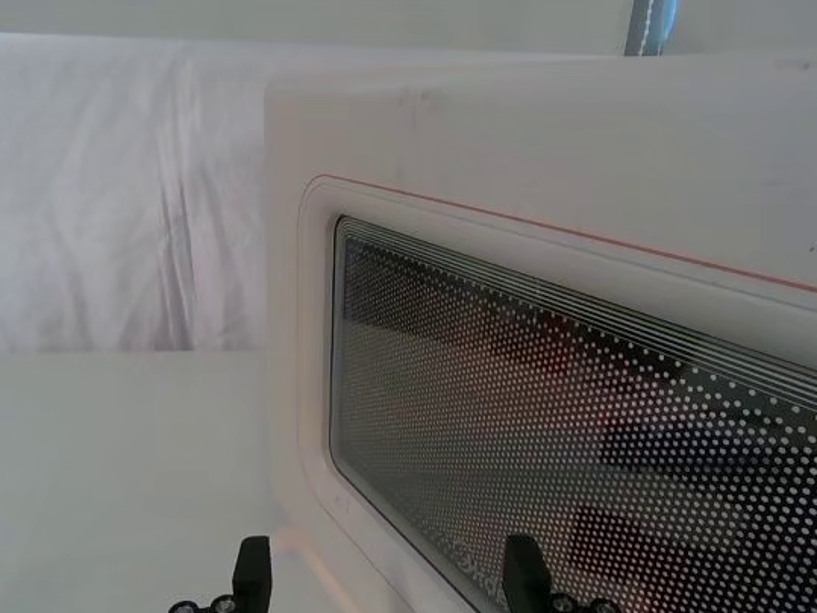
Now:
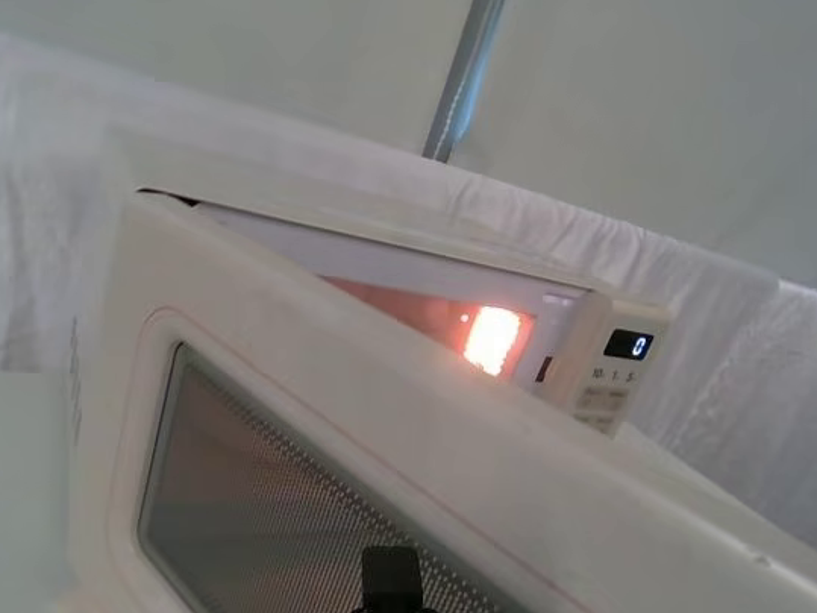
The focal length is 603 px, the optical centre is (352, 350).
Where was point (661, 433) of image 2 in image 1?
out of view
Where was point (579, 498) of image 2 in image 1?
out of view
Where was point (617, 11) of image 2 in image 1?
out of view
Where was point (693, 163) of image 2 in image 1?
out of view
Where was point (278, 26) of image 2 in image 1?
out of view
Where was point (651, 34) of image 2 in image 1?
out of view
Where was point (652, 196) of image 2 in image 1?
out of view
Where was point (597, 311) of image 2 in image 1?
out of view
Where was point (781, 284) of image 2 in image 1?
out of view
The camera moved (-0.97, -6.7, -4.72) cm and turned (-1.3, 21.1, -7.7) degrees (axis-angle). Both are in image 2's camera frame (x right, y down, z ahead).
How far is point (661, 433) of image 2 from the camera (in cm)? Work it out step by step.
Match in image 1: out of view, so can't triangulate
Depth by eye ≈ 114.7 cm
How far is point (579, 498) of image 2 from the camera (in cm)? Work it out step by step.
Match in image 1: out of view, so can't triangulate
Depth by eye ≈ 16.8 cm
